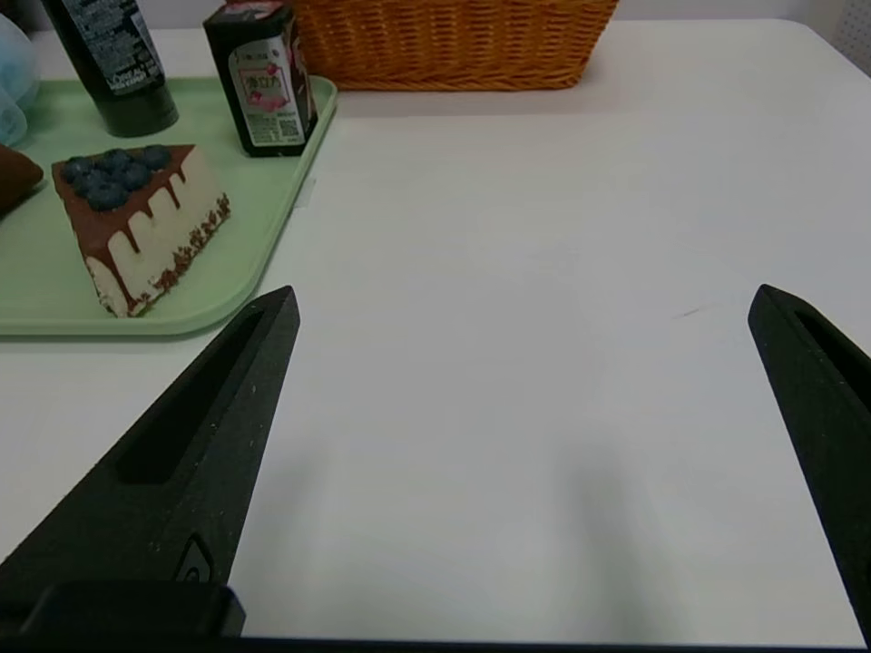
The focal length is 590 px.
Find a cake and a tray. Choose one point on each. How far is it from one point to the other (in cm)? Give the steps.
Cake: pixel (145, 200), depth ≈ 25.2 cm
Tray: pixel (8, 288), depth ≈ 26.5 cm
Offset across the image ≈ 7.9 cm
Depth offset = 26.5 - 25.2 = 1.3 cm
Total distance = √(offset across the image² + depth offset²) = √(7.9² + 1.3²) = 8.0 cm
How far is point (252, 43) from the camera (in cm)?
32.0
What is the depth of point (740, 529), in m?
0.181
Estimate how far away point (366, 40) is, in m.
0.410
